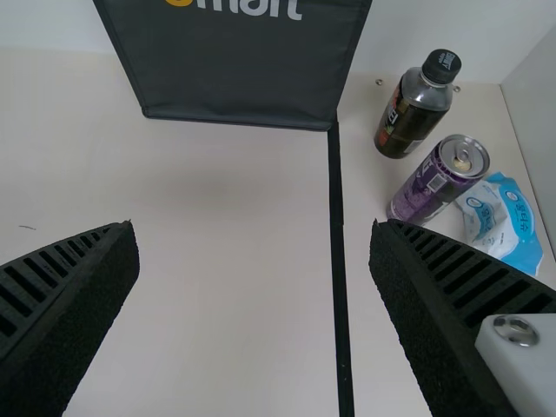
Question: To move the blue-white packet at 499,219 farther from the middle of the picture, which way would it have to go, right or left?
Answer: Right.

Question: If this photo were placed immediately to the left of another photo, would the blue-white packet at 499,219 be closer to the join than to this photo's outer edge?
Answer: Yes.

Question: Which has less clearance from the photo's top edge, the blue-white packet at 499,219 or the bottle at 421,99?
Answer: The bottle.

